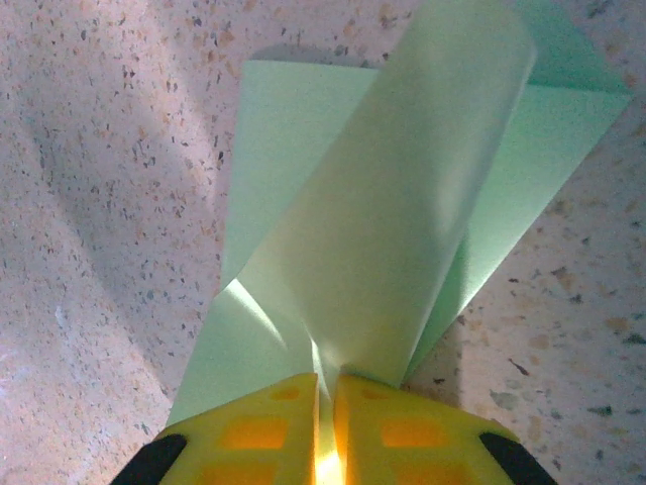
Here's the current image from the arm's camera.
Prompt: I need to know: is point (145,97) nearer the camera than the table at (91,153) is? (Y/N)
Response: Y

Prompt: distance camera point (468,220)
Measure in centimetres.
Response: Depth: 6.9 cm.

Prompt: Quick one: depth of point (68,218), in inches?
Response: Looks like 6.4 in.

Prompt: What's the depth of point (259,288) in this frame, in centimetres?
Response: Estimated at 10.0 cm.

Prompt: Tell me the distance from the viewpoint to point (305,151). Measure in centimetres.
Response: That's 8.6 cm.

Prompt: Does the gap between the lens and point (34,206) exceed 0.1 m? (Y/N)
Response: Y

